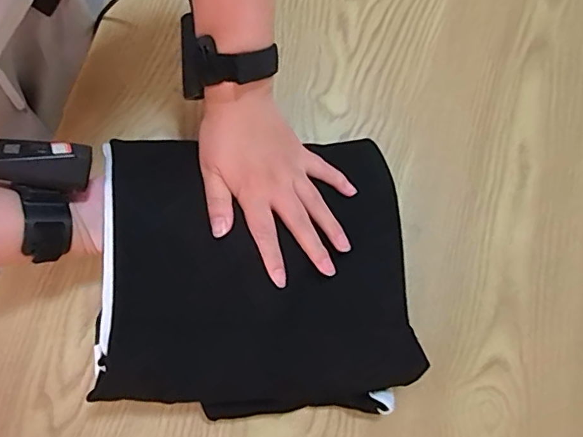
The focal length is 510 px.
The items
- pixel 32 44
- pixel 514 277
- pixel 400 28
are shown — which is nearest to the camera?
pixel 32 44

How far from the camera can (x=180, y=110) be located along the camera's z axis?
51.1 centimetres

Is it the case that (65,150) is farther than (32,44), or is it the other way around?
(32,44)

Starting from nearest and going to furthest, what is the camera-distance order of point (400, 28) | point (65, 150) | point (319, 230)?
point (65, 150) < point (319, 230) < point (400, 28)

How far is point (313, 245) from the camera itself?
0.409m

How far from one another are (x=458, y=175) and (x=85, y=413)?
420mm

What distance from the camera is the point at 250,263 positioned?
1.317 feet

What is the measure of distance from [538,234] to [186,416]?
14.80 inches

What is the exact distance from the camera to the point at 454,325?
48.3 cm

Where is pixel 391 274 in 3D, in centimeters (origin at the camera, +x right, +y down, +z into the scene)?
(7.9, 4.5, 42.2)

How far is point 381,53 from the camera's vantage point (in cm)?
55.1

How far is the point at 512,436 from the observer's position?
47.0 centimetres

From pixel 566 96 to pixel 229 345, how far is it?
0.434 m

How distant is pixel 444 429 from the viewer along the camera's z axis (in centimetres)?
46.3

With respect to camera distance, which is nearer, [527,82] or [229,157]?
[229,157]

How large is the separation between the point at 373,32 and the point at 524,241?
0.862ft

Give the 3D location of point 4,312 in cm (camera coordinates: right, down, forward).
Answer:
(-26.7, 8.7, 44.2)

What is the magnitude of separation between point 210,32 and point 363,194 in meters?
0.181

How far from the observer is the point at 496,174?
21.07 inches

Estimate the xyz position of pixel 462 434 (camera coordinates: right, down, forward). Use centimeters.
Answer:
(14.7, 18.9, 46.4)

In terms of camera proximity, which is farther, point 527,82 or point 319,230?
point 527,82

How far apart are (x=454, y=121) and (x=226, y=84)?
0.274m

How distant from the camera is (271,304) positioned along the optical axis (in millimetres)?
403
